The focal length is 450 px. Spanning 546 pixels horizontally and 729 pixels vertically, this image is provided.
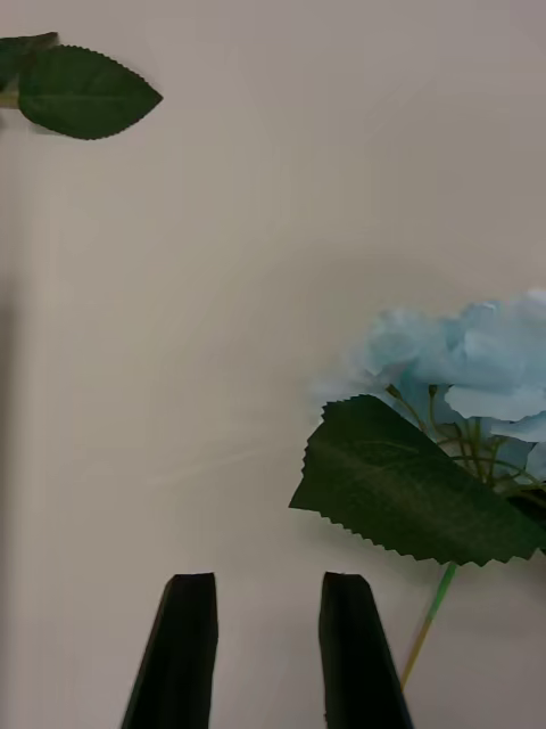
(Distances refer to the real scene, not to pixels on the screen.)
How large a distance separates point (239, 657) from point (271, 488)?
3.37 inches

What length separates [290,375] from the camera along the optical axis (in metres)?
0.24

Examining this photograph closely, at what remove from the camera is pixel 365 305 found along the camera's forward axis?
0.814 feet

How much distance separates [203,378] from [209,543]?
8.6 cm

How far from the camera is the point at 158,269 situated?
0.805 feet

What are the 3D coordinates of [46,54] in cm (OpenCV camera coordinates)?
(-12.1, -16.8, 23.8)

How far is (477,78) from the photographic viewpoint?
26.9 cm

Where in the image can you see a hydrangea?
(456, 365)

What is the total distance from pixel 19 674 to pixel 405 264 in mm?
292

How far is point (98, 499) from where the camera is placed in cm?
22.9

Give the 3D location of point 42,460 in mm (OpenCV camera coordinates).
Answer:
(-118, 50, 230)

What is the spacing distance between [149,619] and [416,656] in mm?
138

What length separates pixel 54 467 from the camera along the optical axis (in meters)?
0.23

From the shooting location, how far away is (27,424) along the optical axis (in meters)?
0.23

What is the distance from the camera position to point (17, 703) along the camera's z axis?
216mm
